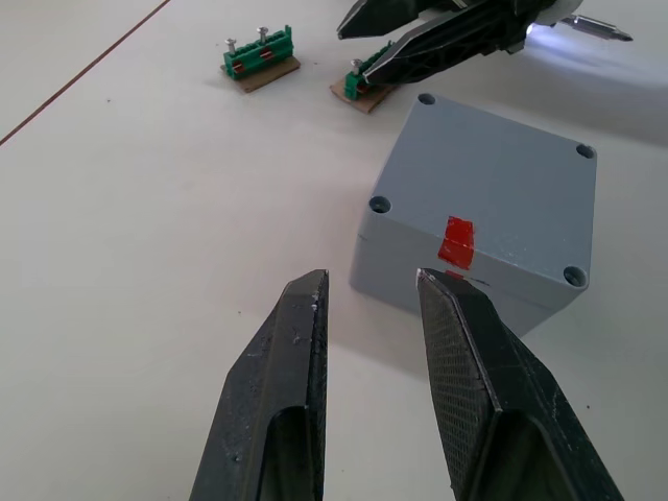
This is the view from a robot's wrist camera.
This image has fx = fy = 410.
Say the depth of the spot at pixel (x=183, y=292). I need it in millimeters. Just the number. 177
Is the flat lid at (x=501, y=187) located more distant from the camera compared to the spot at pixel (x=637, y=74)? No.
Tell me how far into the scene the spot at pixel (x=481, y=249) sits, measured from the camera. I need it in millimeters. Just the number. 133
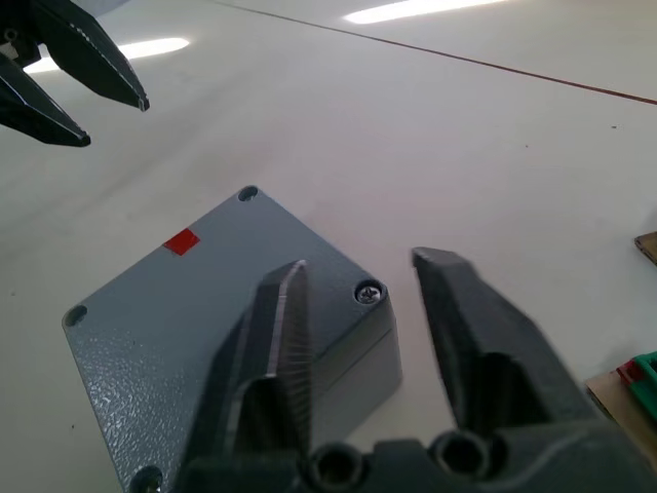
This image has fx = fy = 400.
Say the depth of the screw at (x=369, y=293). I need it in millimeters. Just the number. 101
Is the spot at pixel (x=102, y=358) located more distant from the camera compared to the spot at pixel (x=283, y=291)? Yes.
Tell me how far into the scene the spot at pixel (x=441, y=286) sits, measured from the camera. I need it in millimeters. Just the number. 81
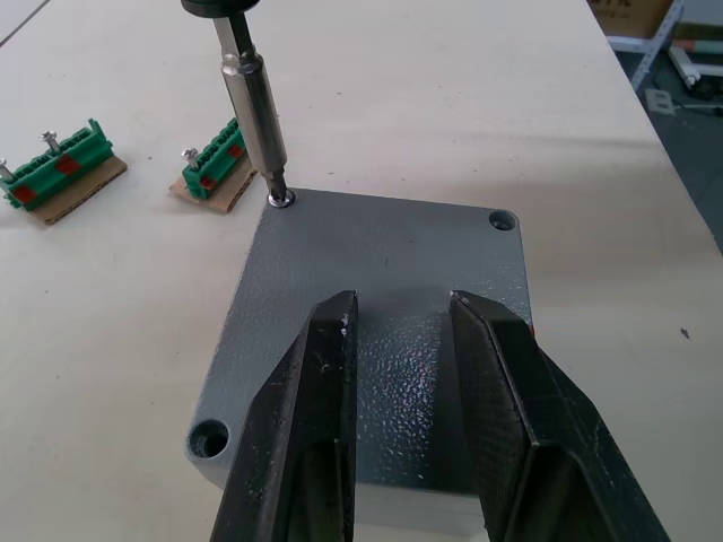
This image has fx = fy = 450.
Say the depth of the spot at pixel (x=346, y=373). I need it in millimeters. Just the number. 70
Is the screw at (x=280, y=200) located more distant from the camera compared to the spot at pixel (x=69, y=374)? No.
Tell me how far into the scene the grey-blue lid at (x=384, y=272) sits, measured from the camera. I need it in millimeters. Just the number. 110
